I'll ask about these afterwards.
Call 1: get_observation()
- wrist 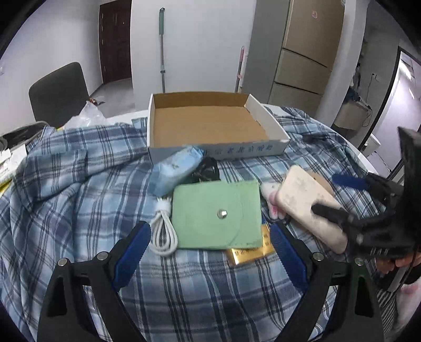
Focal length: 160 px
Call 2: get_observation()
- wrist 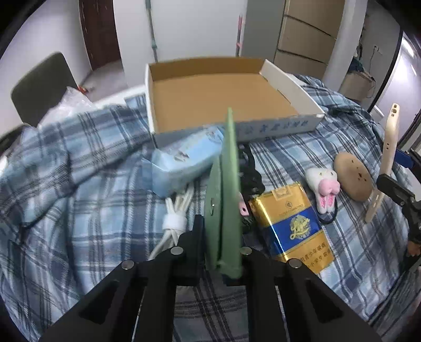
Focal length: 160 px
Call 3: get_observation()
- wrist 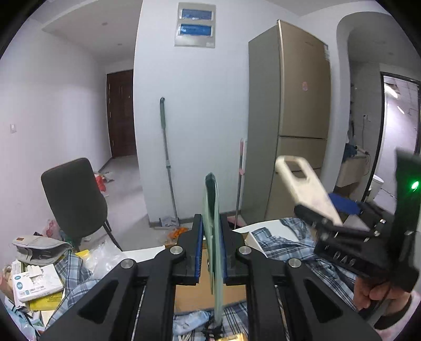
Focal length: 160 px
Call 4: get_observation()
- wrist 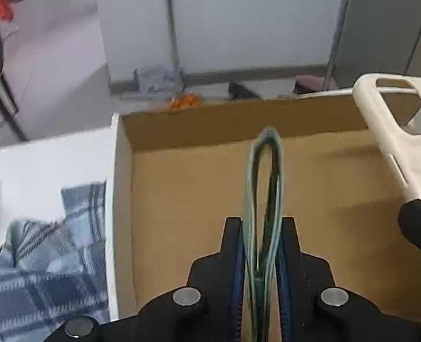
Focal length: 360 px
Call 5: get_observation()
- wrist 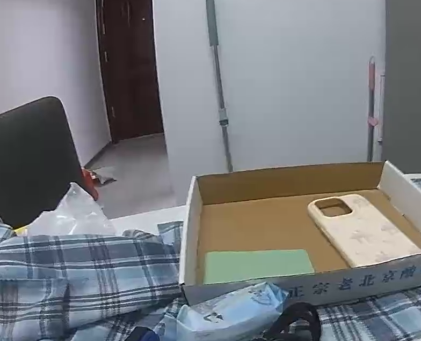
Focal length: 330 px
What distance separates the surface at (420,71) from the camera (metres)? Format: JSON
{"estimate_m": 0.946}
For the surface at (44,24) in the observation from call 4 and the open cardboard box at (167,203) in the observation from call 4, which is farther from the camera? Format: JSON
{"estimate": "surface at (44,24) in the observation from call 4"}
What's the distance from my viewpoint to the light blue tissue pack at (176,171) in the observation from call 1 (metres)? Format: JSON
{"estimate_m": 0.179}
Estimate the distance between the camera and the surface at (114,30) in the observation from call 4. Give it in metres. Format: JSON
{"estimate_m": 1.195}
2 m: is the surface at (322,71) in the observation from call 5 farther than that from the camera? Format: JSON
{"estimate": false}
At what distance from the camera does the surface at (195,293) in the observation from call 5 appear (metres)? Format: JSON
{"estimate_m": 0.221}
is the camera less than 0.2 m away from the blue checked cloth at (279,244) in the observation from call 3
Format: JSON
{"estimate": false}
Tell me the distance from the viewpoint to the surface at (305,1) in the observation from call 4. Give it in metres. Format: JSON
{"estimate_m": 1.170}
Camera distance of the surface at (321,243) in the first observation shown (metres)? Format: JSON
{"estimate_m": 0.174}
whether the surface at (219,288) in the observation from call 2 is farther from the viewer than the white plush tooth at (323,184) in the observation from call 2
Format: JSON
{"estimate": false}
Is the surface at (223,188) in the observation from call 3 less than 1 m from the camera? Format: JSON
{"estimate": false}
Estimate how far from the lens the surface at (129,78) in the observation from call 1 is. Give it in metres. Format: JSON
{"estimate_m": 2.883}
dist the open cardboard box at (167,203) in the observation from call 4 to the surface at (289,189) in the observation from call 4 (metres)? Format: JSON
{"estimate_m": 0.080}
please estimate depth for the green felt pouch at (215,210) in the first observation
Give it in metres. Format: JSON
{"estimate_m": 0.165}
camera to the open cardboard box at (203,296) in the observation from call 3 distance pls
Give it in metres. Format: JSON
{"estimate_m": 0.271}
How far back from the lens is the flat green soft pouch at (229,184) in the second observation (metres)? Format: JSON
{"estimate_m": 0.074}
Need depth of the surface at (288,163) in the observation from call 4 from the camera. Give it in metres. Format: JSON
{"estimate_m": 0.243}
